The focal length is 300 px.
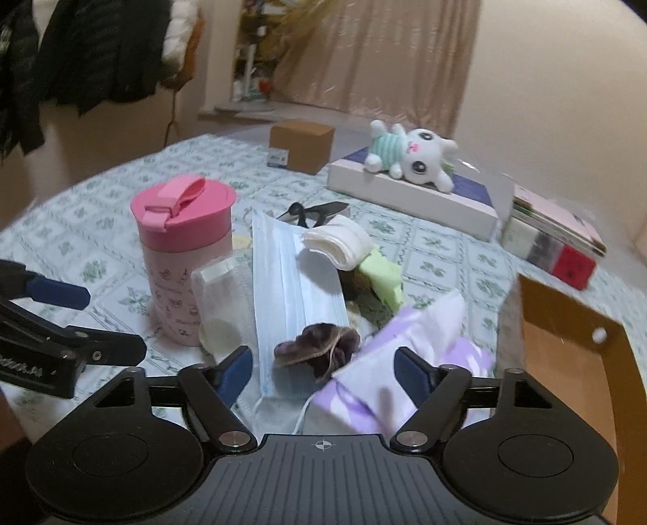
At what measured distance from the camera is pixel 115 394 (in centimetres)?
6.8

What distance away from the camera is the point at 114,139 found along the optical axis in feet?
3.699

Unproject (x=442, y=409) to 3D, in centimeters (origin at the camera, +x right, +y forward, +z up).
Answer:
(3.1, 6.8, -3.3)

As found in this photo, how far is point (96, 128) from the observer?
985mm

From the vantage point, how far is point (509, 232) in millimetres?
522

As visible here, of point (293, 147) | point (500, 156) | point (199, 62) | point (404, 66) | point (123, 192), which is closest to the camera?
point (123, 192)

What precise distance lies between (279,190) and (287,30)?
1609 millimetres

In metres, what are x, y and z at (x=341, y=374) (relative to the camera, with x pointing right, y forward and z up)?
(0.012, 0.188, -0.061)

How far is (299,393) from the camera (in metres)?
0.211

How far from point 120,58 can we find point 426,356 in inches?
47.97

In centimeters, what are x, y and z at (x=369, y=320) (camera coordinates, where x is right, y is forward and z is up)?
(5.2, 32.9, -4.5)

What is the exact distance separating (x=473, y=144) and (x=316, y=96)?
1.348 m

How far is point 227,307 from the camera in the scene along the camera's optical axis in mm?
225

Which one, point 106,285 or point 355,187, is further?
point 355,187

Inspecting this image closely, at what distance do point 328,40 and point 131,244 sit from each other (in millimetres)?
2195

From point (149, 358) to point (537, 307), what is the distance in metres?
0.465

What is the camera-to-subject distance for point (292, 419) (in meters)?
0.219

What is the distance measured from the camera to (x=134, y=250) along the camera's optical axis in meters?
0.362

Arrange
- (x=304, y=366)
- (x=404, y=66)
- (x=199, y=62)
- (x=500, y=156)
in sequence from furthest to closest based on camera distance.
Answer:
(x=404, y=66) > (x=199, y=62) > (x=500, y=156) > (x=304, y=366)

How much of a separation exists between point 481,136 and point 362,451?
147.5cm

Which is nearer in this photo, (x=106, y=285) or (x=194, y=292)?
(x=194, y=292)

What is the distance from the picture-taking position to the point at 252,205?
511 mm

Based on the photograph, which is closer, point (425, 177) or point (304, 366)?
point (304, 366)
